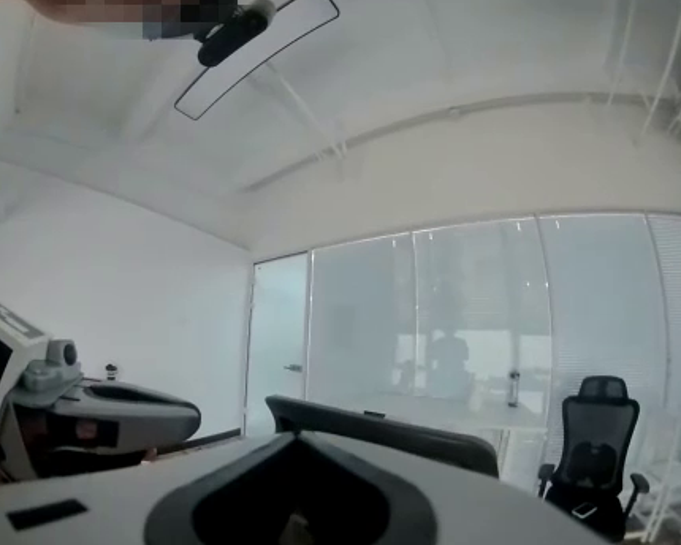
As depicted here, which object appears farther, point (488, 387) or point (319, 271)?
point (319, 271)

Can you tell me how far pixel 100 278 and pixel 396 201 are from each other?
2887 millimetres

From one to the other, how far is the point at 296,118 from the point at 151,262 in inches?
79.94

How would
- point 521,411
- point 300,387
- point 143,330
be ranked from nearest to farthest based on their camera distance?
point 521,411 < point 143,330 < point 300,387

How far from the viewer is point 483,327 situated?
1751mm

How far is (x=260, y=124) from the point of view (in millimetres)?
2233

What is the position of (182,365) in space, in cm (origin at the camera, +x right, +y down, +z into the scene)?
(-165.4, 93.2, 205.7)

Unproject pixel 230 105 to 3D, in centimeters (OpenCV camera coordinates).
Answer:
(-97.8, -163.8, 197.9)

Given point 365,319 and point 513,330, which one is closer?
point 513,330

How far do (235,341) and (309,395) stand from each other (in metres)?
1.19

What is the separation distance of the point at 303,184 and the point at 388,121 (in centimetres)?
130.0

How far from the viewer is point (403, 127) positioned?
2.58m

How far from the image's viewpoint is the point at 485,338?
171.8 centimetres

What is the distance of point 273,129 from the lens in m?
2.31

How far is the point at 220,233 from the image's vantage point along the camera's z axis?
288.8 cm

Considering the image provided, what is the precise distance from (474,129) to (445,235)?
1.24 metres

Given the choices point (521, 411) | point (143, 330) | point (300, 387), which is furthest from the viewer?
point (300, 387)

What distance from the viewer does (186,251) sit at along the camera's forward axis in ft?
7.74

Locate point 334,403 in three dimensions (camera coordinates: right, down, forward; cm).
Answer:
(-3.2, 126.0, 209.9)

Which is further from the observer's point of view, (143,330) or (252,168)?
(252,168)

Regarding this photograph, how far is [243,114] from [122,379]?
9.074 ft

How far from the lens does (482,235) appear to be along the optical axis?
1.97 m

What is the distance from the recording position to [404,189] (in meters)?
2.41
